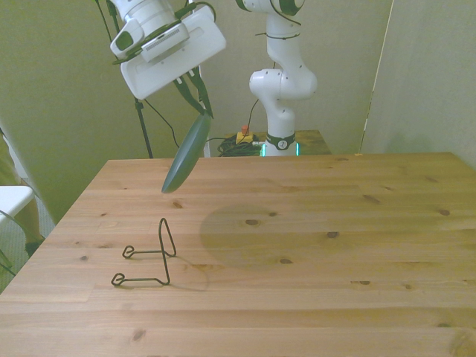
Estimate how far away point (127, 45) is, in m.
0.503
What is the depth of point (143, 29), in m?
0.492
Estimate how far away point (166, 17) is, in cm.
49.6
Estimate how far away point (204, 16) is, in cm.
51.9
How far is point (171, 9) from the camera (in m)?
0.511
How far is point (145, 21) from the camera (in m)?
0.487
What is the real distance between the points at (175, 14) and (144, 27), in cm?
6.9
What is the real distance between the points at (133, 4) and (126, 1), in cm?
1.4
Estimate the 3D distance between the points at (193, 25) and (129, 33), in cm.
11.1
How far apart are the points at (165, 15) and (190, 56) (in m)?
0.077
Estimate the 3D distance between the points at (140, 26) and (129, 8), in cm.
3.2
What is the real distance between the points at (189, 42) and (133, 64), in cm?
10.8
